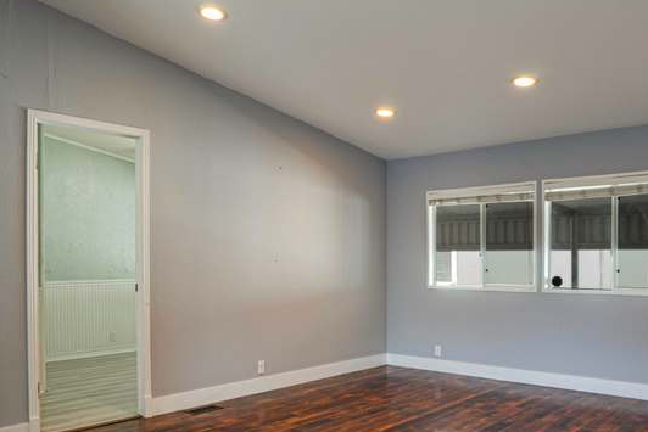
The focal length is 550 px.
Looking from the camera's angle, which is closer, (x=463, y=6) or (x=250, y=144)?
(x=463, y=6)

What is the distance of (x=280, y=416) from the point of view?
427 centimetres

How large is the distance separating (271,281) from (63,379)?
97.3 inches

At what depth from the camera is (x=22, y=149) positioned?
3.86 meters

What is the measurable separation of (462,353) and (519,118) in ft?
8.30

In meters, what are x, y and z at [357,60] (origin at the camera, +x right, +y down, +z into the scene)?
(0.25, -1.14, 4.26)

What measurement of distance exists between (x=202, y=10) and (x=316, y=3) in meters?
0.78

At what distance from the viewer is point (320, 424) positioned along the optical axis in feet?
13.3

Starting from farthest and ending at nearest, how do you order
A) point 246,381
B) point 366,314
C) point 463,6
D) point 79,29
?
point 366,314 → point 246,381 → point 79,29 → point 463,6

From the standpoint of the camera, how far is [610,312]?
501 cm

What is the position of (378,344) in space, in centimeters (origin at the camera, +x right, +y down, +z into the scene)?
(65, 156, 651)

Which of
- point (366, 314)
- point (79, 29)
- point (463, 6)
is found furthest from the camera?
point (366, 314)

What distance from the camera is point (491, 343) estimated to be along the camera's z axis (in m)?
5.71

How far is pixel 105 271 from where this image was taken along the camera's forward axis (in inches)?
299

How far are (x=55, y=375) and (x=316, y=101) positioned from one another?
13.2ft

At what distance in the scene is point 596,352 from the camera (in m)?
5.04

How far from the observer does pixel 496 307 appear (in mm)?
5712

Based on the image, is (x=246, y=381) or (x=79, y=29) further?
(x=246, y=381)

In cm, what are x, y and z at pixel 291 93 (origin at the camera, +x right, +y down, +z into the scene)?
(-28, -107, 506)

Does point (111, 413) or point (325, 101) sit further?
point (325, 101)

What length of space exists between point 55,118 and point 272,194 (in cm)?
206

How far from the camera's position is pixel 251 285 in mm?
5147

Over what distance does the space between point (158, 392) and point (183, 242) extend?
123 cm
